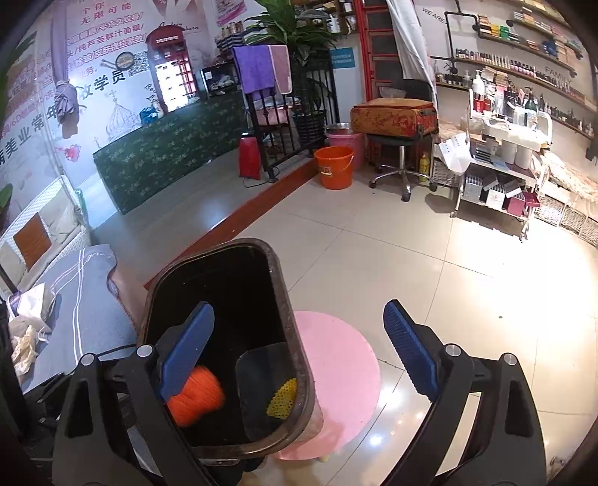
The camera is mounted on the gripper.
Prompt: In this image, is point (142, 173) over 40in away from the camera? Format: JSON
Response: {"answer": true}

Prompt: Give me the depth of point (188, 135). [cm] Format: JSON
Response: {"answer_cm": 210.1}

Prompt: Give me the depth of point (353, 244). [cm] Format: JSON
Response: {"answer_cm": 115.5}

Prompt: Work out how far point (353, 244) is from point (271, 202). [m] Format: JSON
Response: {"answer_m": 0.688}

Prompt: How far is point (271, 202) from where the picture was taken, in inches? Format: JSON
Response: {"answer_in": 61.7}

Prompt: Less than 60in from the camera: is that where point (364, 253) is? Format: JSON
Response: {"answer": true}

